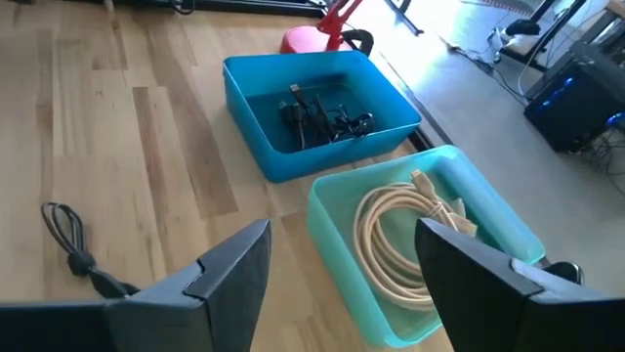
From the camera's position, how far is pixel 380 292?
0.342 m

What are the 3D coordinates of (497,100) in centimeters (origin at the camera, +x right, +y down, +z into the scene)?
(151.0, -64.4, 265.9)

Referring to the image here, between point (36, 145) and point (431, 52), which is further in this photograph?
point (431, 52)

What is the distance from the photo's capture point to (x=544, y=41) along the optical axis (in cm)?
292.6

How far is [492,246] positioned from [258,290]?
449 mm

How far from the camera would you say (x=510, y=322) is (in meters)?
0.063

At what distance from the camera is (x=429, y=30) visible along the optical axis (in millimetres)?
3176

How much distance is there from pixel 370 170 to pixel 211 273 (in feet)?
1.103

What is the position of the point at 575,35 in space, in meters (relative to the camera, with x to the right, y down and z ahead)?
(2.256, -1.237, 2.755)

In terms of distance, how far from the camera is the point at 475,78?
2.803m

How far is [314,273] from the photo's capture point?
359 mm

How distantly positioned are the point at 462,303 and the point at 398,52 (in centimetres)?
293.3

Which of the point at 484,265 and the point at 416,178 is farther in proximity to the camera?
the point at 416,178

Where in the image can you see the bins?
(344, 233)

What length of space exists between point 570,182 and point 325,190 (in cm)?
250.8

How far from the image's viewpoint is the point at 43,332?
0.035 metres

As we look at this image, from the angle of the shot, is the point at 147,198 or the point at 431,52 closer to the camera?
the point at 147,198

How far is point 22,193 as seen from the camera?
0.319 meters
